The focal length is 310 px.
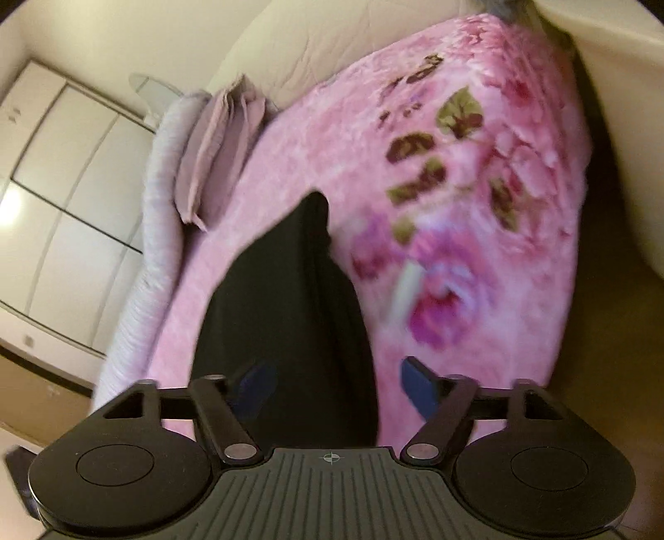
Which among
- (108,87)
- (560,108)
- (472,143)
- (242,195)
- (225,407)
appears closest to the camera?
(225,407)

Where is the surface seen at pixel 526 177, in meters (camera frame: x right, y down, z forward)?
(0.211, -0.120, 0.268)

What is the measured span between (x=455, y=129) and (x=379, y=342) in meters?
0.207

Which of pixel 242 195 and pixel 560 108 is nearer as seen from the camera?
pixel 560 108

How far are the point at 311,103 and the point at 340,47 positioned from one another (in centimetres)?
15.9

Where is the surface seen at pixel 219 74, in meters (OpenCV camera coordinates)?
(-0.375, -0.736, 0.830)

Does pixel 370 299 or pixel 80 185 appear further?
pixel 80 185

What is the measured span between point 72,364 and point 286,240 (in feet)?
8.433

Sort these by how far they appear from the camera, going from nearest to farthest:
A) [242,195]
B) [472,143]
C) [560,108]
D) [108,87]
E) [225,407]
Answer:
[225,407]
[472,143]
[560,108]
[242,195]
[108,87]

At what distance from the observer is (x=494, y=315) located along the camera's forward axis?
0.269m

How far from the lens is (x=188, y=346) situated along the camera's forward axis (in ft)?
2.035

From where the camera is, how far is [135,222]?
6.239 feet

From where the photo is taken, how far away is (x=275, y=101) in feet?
2.548

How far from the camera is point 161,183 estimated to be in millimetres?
779

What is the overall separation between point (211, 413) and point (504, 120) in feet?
1.107

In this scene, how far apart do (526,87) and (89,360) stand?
2.765 metres

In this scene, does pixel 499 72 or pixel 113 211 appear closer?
pixel 499 72

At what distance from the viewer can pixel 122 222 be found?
1.840 meters

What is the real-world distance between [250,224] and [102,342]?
2125mm

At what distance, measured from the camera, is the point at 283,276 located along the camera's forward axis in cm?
24.6

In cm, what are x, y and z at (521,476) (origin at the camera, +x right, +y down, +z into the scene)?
(3.8, 3.7, 4.4)

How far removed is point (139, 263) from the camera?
1975 millimetres

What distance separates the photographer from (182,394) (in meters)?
0.082
